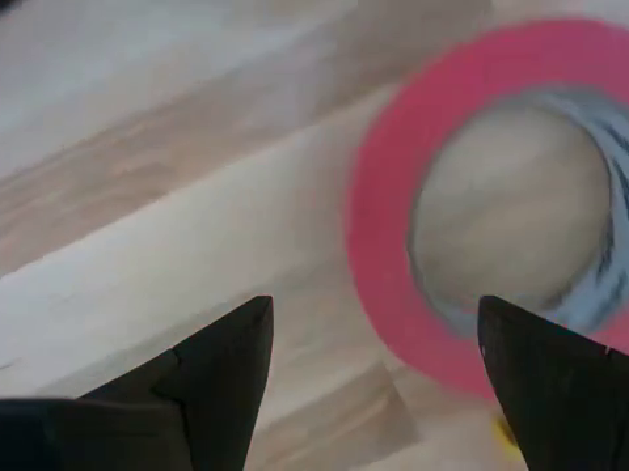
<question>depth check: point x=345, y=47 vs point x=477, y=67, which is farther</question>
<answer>point x=345, y=47</answer>
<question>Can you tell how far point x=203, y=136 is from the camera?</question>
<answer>14.7cm</answer>
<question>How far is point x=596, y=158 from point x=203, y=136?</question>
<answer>13.8cm</answer>
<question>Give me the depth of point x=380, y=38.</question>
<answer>13.9cm</answer>
